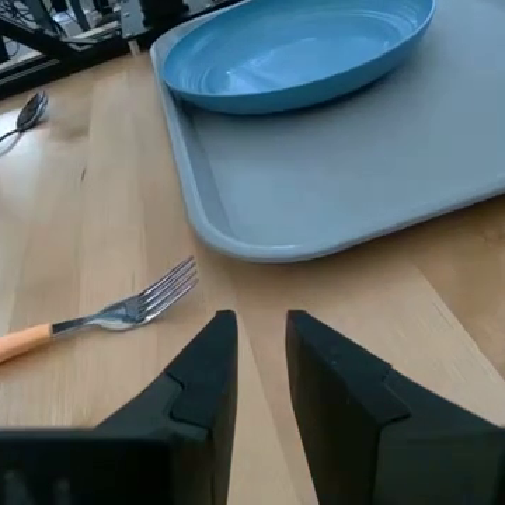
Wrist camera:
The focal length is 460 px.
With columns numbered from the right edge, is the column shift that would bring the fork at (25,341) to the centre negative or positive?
negative
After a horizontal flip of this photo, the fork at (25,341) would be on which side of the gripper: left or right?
right
